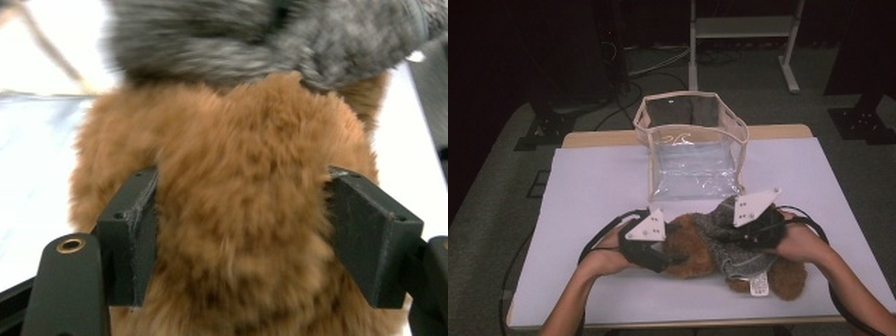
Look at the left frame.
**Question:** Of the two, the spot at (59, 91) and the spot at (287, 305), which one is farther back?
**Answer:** the spot at (59, 91)

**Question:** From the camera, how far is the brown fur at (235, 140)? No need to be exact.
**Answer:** 9cm

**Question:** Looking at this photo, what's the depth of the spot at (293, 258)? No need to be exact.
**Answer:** 9cm

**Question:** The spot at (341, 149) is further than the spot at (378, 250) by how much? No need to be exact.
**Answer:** 3cm

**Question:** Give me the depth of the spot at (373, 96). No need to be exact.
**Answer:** 15cm

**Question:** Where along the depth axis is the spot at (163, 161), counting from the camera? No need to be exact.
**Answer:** 9cm

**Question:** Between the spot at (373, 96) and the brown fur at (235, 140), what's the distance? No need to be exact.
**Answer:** 9cm

